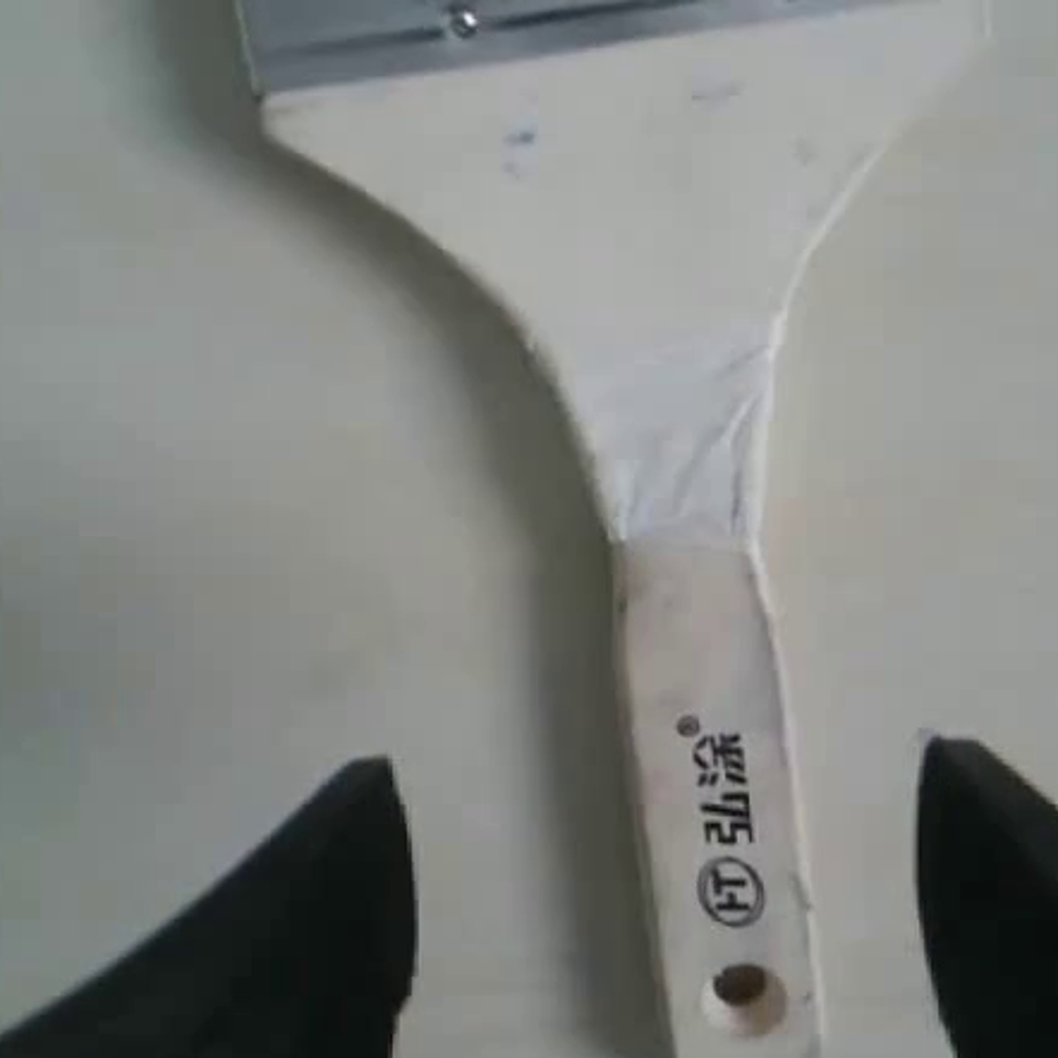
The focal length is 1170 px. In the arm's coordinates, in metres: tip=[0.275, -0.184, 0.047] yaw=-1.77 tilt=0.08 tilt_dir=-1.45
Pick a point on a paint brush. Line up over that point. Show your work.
Paint brush: pixel (692, 479)
Where the gripper would land: (634, 622)
Gap right in the image ≈ 0.009 m
Gap up in the image ≈ 0.020 m
Image right, in the arm's axes = (cos(yaw), sin(yaw)) = (cos(-1.77), sin(-1.77)) = (-0.198, -0.980)
Image up, in the arm's axes = (-sin(yaw), cos(yaw)) = (0.980, -0.198)
Move = gap right * image right + gap up * image up = 0.009 * (-0.198, -0.980) + 0.020 * (0.980, -0.198) = (0.018, -0.013) m
Goal = tip + move = (0.275, -0.184) + (0.018, -0.013) = (0.293, -0.197) m
Length of the move = sqrt(0.018^2 + (-0.013)^2) = 0.022 m
Lined up to begin with (within 0.02 m)? 0.022 >= 0.02, so no
